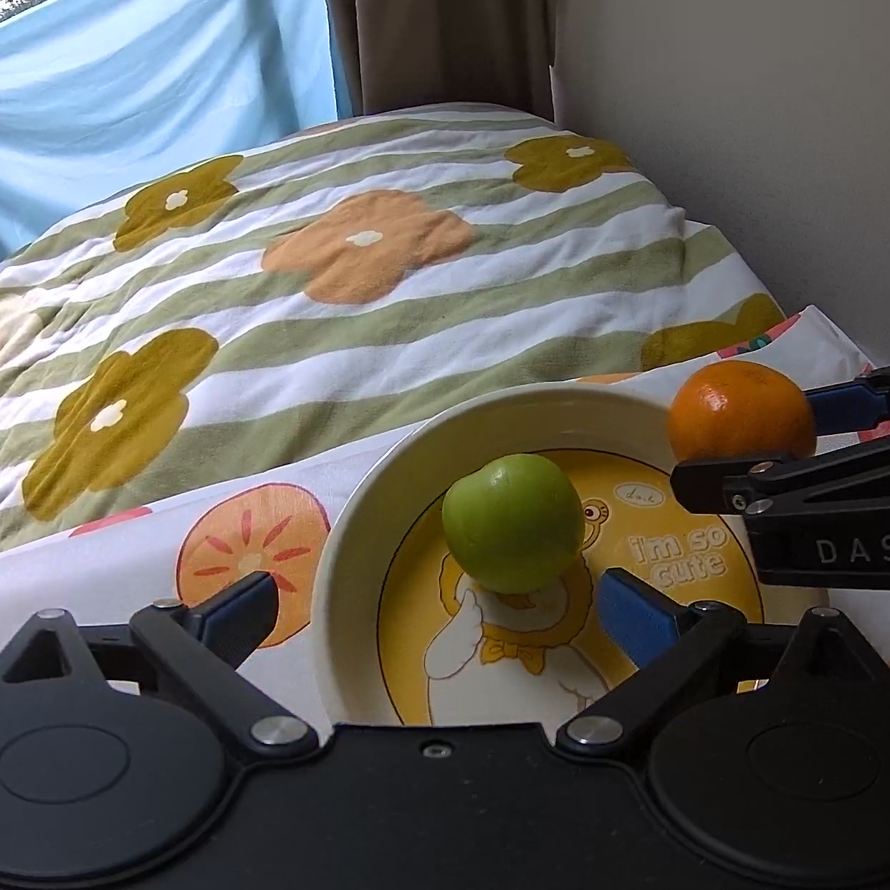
Q: Determine the physical width of the green round fruit.
A: roughly 5.0 cm
Q: Of the two, the flowered quilt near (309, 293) and the blue sheet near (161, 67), which is closest to the camera?
A: the flowered quilt
